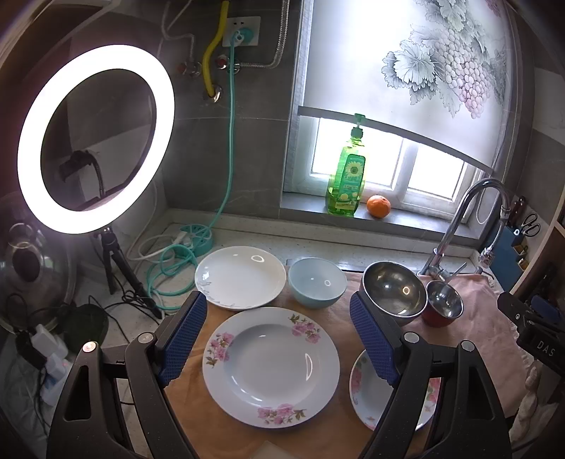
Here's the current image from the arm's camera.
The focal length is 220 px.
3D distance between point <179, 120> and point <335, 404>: 69.0cm
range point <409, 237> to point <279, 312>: 51.1cm
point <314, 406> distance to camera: 22.6cm
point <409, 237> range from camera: 61.2cm
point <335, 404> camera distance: 24.5cm
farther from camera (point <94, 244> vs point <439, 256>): Point <439, 256>
